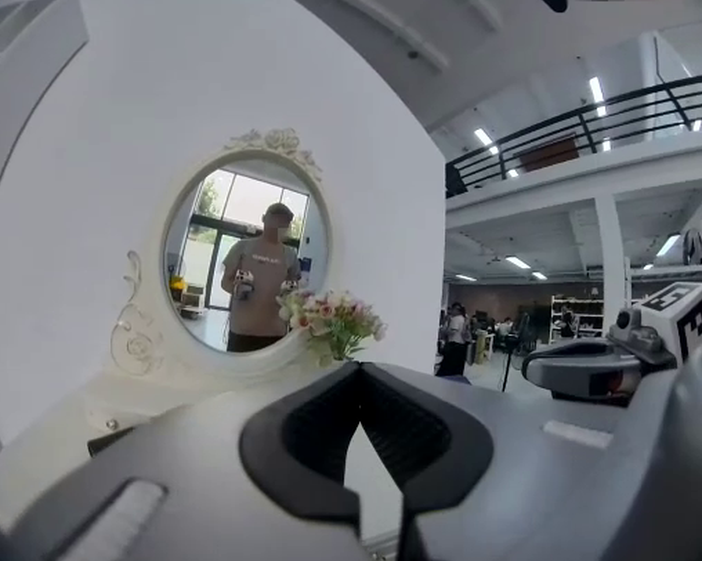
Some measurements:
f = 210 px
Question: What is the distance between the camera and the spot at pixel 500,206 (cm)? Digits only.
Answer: 227.8

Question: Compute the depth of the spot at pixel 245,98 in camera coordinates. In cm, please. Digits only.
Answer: 47.3

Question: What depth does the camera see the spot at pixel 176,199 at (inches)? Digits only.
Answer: 15.6

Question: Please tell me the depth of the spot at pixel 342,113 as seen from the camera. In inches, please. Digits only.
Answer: 25.6

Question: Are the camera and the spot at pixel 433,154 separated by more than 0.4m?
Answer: Yes.

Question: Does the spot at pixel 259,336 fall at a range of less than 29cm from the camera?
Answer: No.

